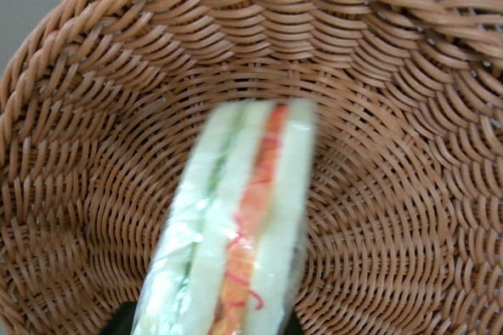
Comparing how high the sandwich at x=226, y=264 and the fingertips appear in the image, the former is higher.
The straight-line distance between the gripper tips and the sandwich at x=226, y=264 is 2 inches.
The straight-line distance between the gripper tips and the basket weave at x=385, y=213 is 4 inches.
